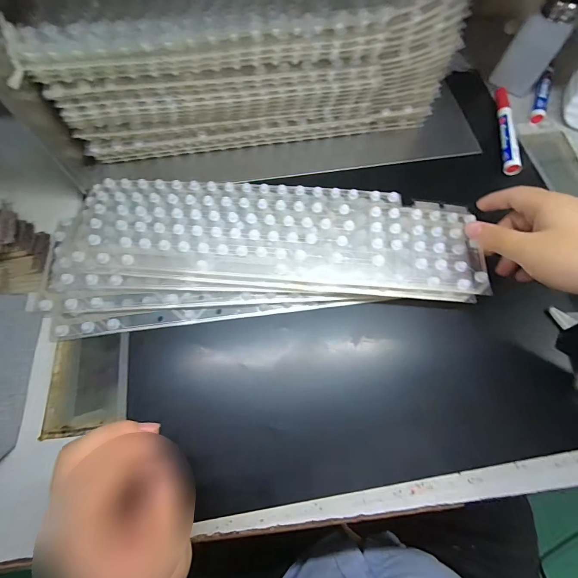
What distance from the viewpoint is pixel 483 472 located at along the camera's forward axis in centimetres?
26.8

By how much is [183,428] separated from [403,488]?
188mm

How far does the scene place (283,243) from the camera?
321mm

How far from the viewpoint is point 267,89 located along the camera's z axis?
1.094 feet

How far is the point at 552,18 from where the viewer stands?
38.1 cm

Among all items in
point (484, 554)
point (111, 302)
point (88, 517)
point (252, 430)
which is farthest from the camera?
point (484, 554)

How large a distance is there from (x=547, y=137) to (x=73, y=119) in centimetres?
56.9

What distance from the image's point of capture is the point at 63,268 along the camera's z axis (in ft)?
1.035

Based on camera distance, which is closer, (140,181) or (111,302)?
(111,302)

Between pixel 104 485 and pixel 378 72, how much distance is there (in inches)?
16.69

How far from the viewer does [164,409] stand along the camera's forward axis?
0.917ft

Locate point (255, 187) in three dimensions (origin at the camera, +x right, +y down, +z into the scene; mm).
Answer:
(-37, -110, 349)

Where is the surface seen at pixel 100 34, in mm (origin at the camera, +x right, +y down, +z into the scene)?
(-162, -219, 277)

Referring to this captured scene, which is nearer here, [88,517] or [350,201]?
[88,517]

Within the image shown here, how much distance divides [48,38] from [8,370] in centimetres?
29.2

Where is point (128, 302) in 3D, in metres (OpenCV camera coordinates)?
(-0.157, 0.013, 0.314)

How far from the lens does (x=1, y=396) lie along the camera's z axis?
277mm

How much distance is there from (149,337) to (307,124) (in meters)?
0.301

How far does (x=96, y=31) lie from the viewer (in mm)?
278

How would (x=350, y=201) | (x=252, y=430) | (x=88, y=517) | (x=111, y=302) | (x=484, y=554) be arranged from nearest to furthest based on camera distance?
(x=88, y=517)
(x=252, y=430)
(x=111, y=302)
(x=350, y=201)
(x=484, y=554)

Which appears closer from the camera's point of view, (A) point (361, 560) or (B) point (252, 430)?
(B) point (252, 430)

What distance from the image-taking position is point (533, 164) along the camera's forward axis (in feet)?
1.329

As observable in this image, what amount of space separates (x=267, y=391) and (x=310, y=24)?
331mm
